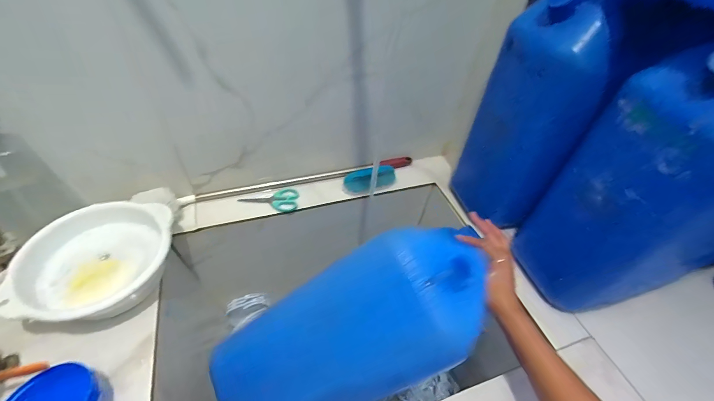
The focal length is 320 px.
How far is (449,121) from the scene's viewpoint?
0.75 m

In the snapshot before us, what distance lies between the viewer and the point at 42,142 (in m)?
0.49

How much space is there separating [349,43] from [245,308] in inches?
26.76

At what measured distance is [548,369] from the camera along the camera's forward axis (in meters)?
0.40

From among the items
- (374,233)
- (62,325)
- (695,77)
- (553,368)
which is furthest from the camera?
(374,233)

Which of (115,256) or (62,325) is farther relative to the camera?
(115,256)

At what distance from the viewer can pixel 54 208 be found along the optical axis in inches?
21.00

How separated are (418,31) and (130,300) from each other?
73.9cm

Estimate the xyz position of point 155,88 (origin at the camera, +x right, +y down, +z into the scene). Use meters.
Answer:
(-0.319, -0.178, 0.503)

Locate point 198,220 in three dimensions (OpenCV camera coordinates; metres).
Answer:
(-0.317, 0.041, 0.635)

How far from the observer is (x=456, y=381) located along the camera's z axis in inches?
31.52

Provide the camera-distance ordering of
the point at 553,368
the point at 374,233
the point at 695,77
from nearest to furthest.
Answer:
the point at 695,77, the point at 553,368, the point at 374,233

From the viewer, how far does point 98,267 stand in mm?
505

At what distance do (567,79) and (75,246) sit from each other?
791mm

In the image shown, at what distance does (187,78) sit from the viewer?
507 mm

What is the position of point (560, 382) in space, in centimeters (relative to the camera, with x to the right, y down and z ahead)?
(24.6, 22.1, 38.4)

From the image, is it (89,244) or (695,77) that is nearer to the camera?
(695,77)

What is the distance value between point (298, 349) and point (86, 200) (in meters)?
0.46

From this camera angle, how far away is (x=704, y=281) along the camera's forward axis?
652 mm

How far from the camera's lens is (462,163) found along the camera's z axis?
2.237 feet

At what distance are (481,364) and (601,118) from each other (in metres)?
0.61

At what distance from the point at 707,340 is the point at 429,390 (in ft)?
2.06

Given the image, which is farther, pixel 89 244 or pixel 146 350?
pixel 89 244
